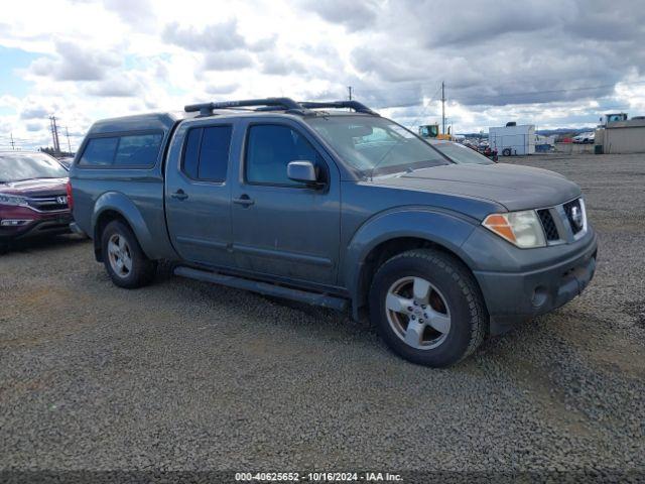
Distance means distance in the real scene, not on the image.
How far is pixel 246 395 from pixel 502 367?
5.75 ft

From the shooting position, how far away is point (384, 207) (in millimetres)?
3846

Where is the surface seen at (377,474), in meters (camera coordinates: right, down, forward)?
(0.27, 1.14, 2.66)

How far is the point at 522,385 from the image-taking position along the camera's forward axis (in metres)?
3.46

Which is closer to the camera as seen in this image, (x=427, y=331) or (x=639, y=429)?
(x=639, y=429)

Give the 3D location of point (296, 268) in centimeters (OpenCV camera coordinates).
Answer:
(-21, 22, 444)

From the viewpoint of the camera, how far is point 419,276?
3656 millimetres

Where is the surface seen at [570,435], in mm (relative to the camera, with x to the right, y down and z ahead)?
(1330, 1034, 2902)

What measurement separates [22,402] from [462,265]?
301 cm

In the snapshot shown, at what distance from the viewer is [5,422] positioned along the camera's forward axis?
3291 mm

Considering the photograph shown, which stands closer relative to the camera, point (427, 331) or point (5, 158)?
point (427, 331)

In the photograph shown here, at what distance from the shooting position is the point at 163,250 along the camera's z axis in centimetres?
563

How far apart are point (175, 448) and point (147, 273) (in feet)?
11.2

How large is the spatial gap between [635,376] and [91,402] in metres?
3.50

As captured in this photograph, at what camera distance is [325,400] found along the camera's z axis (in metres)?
3.41

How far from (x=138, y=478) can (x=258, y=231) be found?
234 cm

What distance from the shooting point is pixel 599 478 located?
8.34 ft

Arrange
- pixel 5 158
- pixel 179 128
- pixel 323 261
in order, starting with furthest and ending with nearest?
pixel 5 158 > pixel 179 128 > pixel 323 261

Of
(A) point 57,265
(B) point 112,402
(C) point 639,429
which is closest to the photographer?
(C) point 639,429

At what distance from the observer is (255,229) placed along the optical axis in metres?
4.64

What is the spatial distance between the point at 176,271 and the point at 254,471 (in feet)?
10.4

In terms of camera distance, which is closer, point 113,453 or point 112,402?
point 113,453

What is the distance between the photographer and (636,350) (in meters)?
3.86
